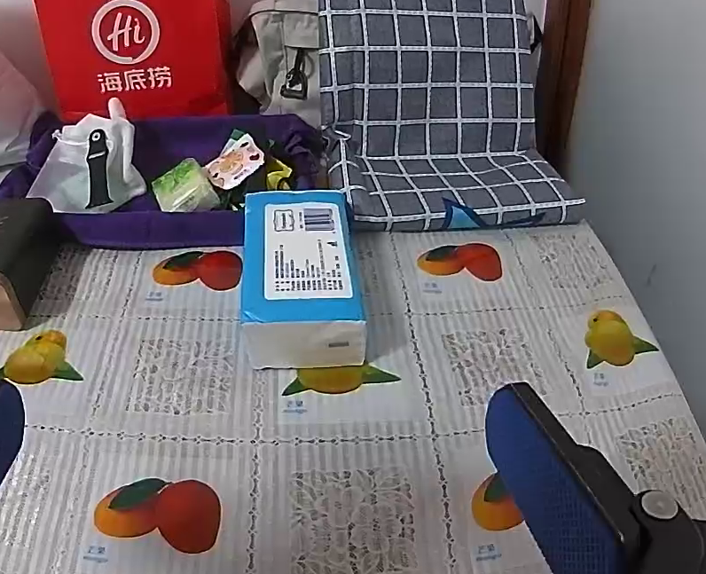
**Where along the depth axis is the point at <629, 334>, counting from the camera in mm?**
453

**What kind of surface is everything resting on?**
a table with a fruit-patterned cover

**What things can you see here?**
A blue and white package, a purple bin holding small items, a red bag, a checked cushion and a dark object at the left edge are in view.

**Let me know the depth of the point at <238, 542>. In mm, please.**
313

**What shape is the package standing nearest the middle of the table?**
a rectangular block

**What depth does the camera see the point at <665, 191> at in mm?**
590

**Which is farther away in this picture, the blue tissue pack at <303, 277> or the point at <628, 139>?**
point at <628, 139>

